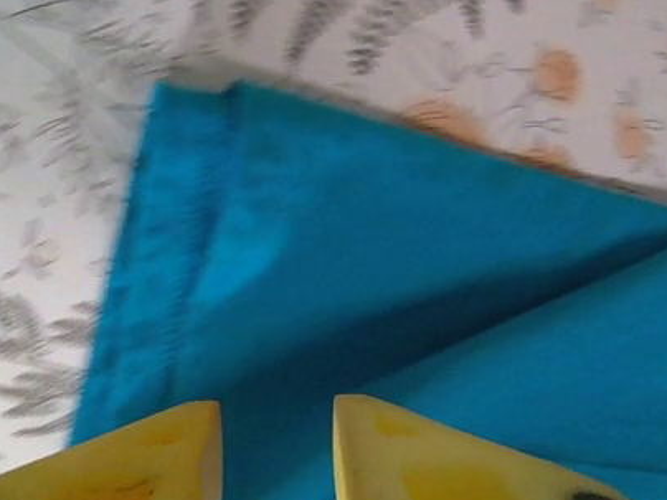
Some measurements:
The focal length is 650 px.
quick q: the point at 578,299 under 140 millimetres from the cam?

No.

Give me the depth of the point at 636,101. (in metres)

0.240 metres.

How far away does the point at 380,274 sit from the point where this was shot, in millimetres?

196 millimetres.

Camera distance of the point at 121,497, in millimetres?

73 millimetres.

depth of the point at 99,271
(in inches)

6.7 inches.

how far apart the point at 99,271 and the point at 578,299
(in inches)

5.9 inches.

